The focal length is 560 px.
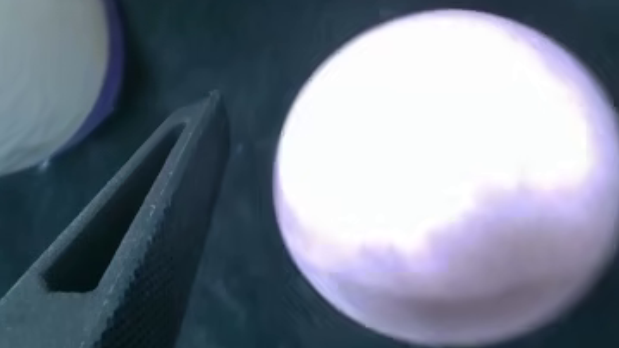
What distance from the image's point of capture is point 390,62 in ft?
0.30

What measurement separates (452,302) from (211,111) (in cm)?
6.3

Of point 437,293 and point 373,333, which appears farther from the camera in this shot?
point 373,333

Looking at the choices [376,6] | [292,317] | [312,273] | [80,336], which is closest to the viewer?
[80,336]

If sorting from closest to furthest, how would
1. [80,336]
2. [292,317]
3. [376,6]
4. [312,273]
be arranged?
[80,336]
[312,273]
[376,6]
[292,317]

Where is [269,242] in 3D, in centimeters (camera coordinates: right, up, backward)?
(-0.9, -1.7, -14.6)

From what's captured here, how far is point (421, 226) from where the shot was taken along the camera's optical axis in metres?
0.08

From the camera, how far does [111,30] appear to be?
13.8cm

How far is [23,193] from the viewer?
0.16m

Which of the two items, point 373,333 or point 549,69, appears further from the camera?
point 373,333

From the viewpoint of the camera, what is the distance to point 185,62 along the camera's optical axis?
0.464 feet

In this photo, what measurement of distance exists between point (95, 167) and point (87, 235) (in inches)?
2.57

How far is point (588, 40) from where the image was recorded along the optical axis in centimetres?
11.8

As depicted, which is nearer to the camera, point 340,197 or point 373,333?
point 340,197

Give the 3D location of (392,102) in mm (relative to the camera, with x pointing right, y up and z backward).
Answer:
(13, 11, -88)

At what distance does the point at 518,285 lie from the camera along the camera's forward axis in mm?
80

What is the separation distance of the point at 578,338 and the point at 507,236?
2.84 inches

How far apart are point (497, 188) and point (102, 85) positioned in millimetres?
98

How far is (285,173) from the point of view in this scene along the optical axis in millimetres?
101

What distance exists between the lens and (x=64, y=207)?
0.16m

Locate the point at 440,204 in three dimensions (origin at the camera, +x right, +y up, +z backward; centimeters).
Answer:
(1.9, -0.4, -8.1)

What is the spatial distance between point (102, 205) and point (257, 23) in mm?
61
